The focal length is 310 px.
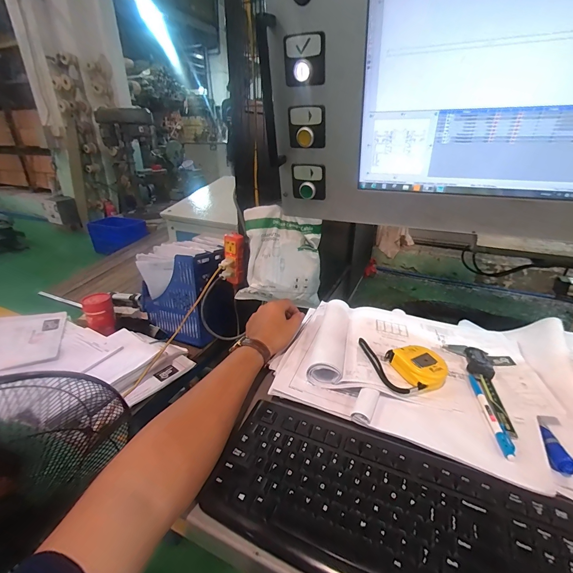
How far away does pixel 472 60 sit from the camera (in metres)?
0.38

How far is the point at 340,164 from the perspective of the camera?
501mm

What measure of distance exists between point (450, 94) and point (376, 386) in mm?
403

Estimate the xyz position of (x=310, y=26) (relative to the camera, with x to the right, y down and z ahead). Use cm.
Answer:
(3.2, -34.3, 40.9)

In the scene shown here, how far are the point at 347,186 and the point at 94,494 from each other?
511 millimetres

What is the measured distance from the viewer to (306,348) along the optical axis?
542 mm

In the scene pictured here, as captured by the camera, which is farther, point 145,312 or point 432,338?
point 145,312

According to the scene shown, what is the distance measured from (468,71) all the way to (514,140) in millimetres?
106

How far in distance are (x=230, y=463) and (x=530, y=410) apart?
392mm

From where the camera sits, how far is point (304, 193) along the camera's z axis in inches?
21.37

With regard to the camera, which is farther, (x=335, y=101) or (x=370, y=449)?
(x=335, y=101)

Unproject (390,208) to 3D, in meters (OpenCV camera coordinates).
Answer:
(0.175, -0.131, 0.521)

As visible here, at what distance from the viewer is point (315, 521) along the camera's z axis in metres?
0.31

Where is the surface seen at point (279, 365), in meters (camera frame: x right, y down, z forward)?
(-0.011, 0.128, 0.502)

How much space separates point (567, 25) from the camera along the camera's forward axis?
338mm

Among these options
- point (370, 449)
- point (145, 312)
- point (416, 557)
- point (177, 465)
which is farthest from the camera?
point (145, 312)

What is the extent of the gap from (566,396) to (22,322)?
1.52m

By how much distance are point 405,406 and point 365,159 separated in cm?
37.1

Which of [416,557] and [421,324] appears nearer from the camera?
[416,557]

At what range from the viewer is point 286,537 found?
0.30 m

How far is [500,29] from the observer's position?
14.05 inches

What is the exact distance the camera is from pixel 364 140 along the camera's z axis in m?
0.47

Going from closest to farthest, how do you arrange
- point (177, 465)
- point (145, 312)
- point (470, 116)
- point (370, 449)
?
point (177, 465) → point (370, 449) → point (470, 116) → point (145, 312)
